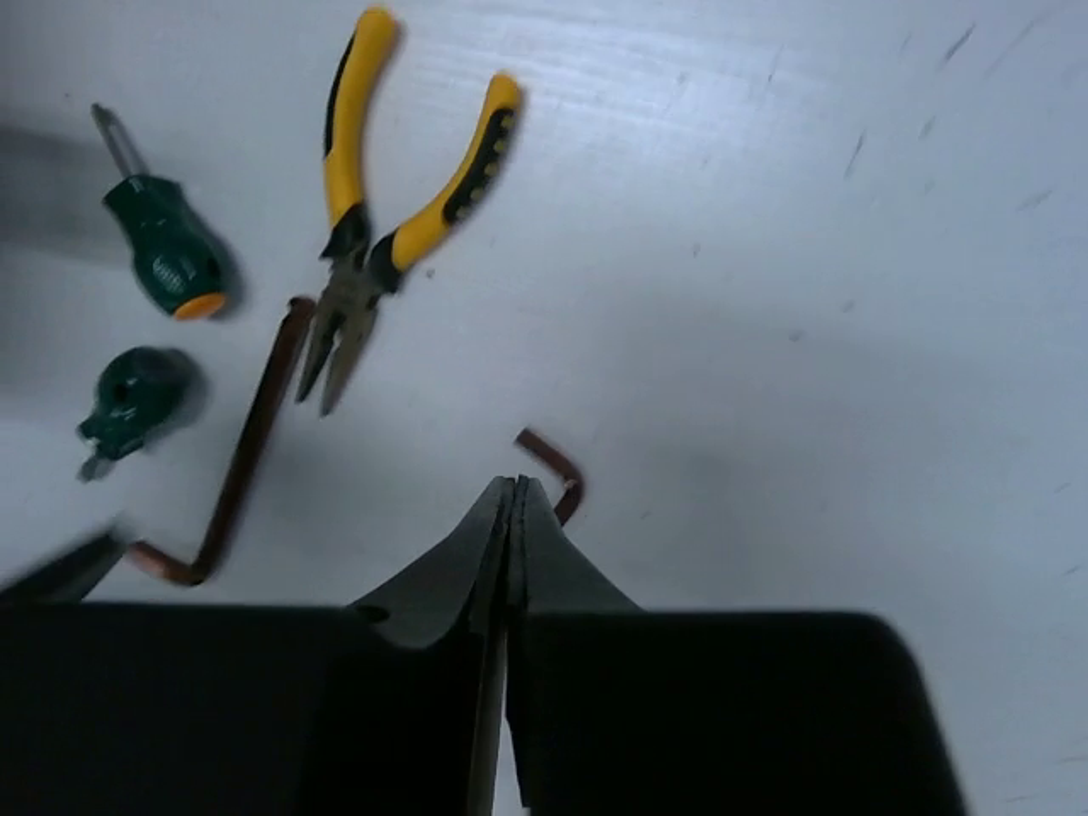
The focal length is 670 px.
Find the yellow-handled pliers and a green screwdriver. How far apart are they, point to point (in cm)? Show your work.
Yellow-handled pliers: pixel (368, 272), depth: about 27.5 cm
Green screwdriver: pixel (179, 262), depth: about 27.2 cm
Difference in the image plane: about 7.7 cm
Depth difference = 27.5 - 27.2 = 0.3 cm
Distance = sqrt(difference in the image plane^2 + depth difference^2) = sqrt(7.7^2 + 0.3^2) = 7.7 cm
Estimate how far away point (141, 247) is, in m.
0.272
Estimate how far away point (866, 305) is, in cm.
25.5
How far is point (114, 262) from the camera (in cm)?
30.7
